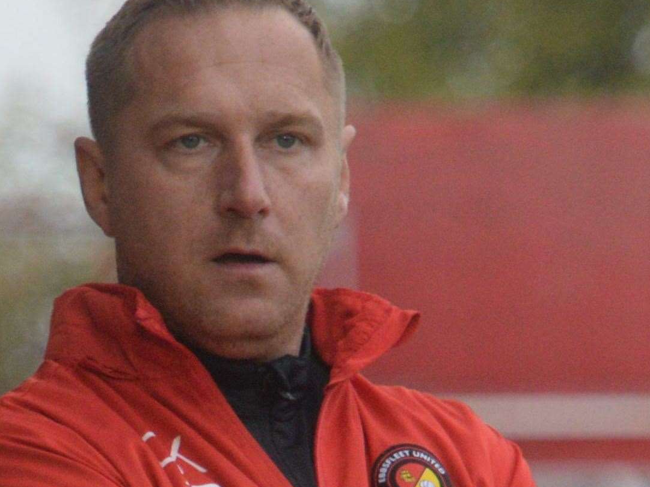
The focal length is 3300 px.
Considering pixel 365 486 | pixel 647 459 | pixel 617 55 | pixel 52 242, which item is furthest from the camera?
pixel 617 55

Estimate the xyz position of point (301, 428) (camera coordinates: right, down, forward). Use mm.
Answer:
(-36, 281, 4998)

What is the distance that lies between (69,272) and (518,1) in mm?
22583

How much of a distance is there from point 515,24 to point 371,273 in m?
22.3

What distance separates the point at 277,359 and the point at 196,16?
54 centimetres

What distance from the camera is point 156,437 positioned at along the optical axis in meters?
4.72

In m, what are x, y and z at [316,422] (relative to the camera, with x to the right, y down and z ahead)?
(-0.01, 0.27, 5.01)

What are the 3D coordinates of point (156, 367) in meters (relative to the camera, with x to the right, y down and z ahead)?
(-0.25, 0.18, 4.86)

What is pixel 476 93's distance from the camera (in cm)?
4030

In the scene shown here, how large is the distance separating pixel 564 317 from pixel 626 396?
2.20m

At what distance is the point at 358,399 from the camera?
5.19m

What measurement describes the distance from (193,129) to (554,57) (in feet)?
114

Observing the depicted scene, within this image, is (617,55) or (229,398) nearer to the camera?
(229,398)

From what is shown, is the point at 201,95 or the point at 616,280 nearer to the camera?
the point at 201,95

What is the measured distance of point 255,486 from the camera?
15.3 ft

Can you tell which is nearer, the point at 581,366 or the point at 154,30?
the point at 154,30

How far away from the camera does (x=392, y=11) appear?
41004 mm

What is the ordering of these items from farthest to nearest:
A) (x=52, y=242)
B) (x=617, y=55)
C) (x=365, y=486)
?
(x=617, y=55) → (x=52, y=242) → (x=365, y=486)

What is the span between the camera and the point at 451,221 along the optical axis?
17648 millimetres

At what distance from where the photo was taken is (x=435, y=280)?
17.4 metres

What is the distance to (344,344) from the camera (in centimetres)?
515

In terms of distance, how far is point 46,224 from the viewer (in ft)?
56.3

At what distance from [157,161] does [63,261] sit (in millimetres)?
12716
